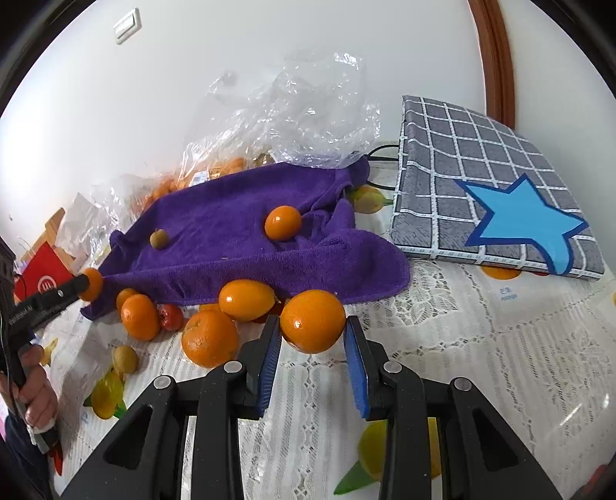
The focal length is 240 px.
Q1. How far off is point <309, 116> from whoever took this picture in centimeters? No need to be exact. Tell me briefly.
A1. It's 31 centimeters away.

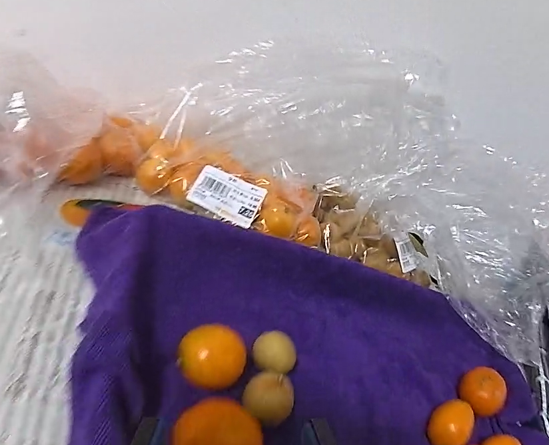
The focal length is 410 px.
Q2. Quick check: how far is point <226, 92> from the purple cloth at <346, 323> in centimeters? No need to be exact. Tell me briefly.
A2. Estimated: 22 centimeters.

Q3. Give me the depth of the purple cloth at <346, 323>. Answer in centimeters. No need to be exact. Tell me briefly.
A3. It's 30 centimeters away.

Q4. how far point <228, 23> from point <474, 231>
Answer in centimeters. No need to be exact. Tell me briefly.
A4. The distance is about 31 centimeters.

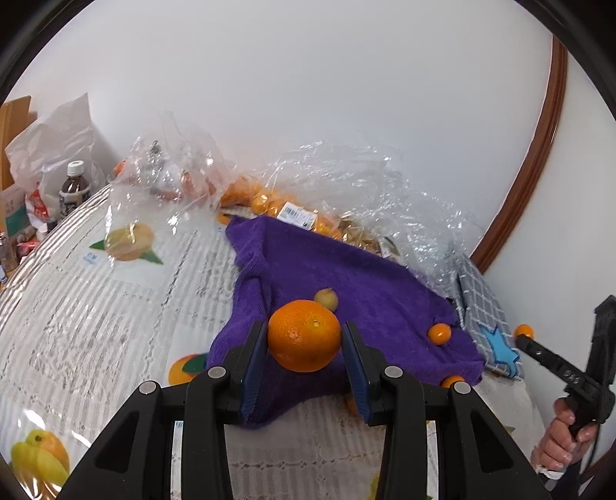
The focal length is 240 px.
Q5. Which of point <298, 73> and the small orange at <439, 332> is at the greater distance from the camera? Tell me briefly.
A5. Point <298, 73> is the farther one.

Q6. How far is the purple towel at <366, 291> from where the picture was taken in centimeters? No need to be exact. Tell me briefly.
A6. It's roughly 33 centimeters from the lens.

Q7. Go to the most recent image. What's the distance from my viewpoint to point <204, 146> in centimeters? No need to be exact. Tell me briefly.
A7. About 27 centimeters.

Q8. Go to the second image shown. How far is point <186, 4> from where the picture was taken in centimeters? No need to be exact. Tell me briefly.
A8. It's about 35 centimeters away.

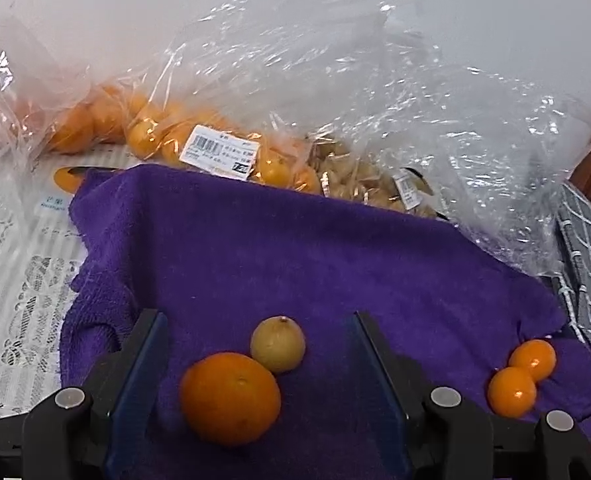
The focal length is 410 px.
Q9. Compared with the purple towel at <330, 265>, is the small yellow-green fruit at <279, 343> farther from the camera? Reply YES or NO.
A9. NO

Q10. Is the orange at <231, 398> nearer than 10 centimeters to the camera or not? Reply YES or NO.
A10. NO

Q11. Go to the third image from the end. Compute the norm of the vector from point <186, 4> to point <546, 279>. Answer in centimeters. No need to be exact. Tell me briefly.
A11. Straight line: 43 centimeters.

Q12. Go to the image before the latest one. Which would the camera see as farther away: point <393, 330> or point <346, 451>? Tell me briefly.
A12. point <393, 330>

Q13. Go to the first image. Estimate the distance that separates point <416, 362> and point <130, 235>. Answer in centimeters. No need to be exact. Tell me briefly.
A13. Approximately 40 centimeters.

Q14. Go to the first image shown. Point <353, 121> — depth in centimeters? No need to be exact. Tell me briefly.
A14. It's about 27 centimeters away.

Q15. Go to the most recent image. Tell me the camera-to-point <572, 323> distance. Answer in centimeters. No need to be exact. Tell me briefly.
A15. 32 centimeters from the camera.

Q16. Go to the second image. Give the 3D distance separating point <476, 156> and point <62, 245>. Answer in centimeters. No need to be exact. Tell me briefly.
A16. Close to 35 centimeters.

